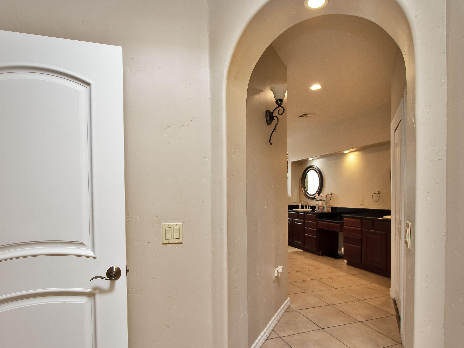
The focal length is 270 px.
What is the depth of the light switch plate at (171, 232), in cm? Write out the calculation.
Edges: (172, 223), (172, 243)
Actual size: about 10.7 cm
Size in the image = 243 - 223 = 20 px
Depth = focal length * actual size / size in the image = 270 * 10.7 / 20 = 144.4 cm
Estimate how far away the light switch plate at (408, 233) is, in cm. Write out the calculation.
Edges: (408, 221), (407, 248)
Actual size: about 13.1 cm
Size in the image = sqrt((408 - 407)^2 + (248 - 221)^2) = 27 px
Depth = focal length * actual size / size in the image = 270 * 13.1 / 27 = 131.0 cm
